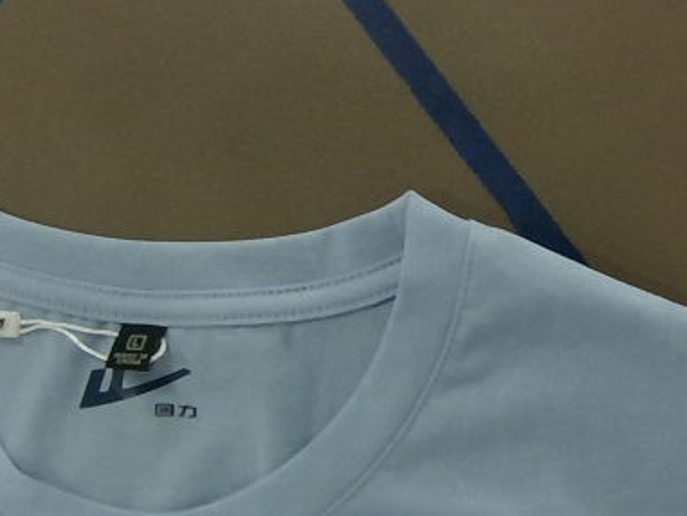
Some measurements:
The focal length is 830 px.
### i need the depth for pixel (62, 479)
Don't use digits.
two hundred sixty-one millimetres

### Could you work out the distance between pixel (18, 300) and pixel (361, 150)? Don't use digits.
one hundred eighteen millimetres

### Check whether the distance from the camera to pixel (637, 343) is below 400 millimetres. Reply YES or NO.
YES

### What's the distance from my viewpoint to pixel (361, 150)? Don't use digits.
two hundred thirty-nine millimetres

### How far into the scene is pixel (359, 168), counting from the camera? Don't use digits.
two hundred thirty-nine millimetres

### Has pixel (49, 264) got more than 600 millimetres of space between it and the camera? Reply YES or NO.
NO

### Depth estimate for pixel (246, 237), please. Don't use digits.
two hundred forty-eight millimetres

